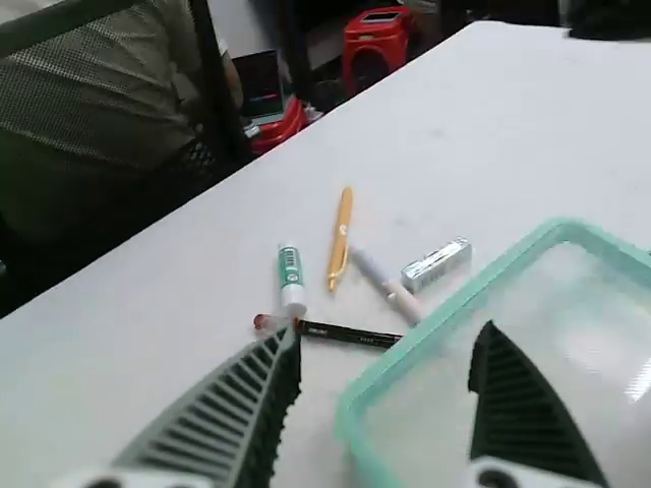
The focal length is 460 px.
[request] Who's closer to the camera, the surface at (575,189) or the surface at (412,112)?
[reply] the surface at (575,189)
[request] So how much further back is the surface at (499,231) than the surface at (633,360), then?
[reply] 11.2 centimetres
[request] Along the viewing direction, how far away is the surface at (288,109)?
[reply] 142.8 centimetres
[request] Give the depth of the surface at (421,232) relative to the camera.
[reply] 41.2 centimetres
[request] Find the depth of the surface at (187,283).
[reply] 43.2 centimetres
